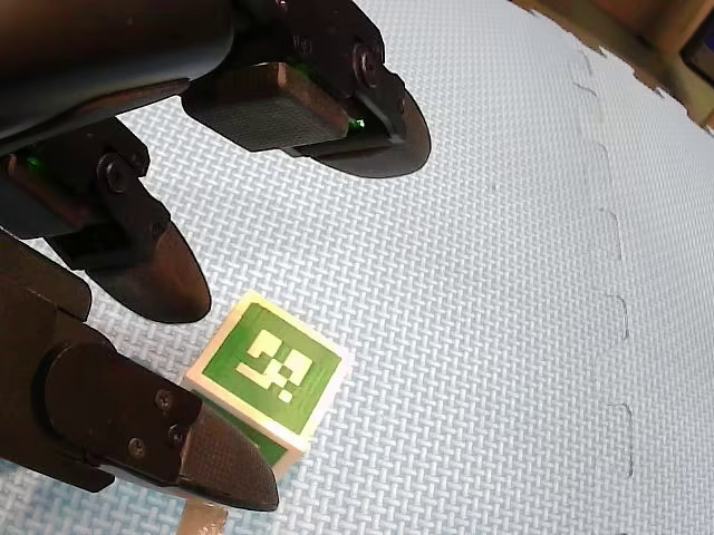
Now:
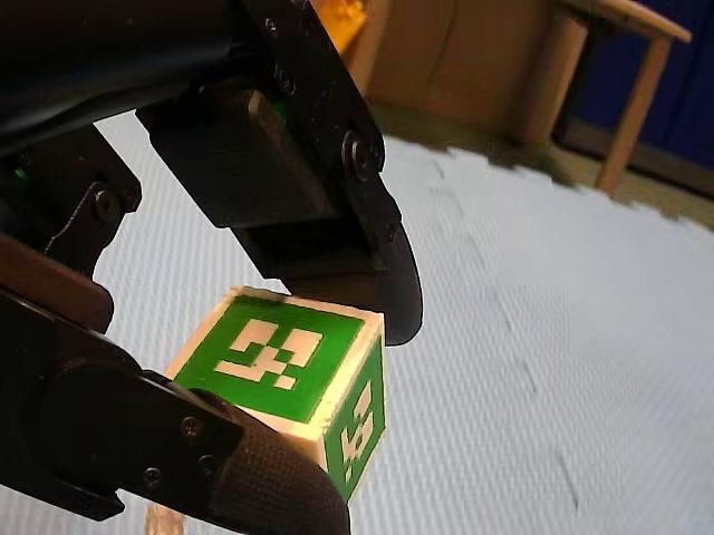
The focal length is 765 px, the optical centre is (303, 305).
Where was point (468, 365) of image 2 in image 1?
[574, 283]
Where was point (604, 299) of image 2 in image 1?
[708, 255]
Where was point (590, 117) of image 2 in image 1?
out of view
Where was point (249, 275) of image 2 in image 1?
hidden
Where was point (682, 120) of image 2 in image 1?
out of view
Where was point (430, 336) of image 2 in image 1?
[546, 239]
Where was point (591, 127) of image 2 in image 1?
out of view
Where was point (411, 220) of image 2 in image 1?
[553, 109]
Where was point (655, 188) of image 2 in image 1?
out of view
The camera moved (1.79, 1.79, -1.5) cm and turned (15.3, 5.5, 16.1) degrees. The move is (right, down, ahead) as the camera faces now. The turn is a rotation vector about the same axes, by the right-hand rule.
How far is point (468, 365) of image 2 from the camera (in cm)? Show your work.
In image 1: (574, 283)
Lens distortion: too large to triangulate
Depth by eye ≈ 31.5 cm
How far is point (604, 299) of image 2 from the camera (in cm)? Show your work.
In image 1: (708, 255)
Lens distortion: too large to triangulate
Depth by eye ≈ 40.0 cm
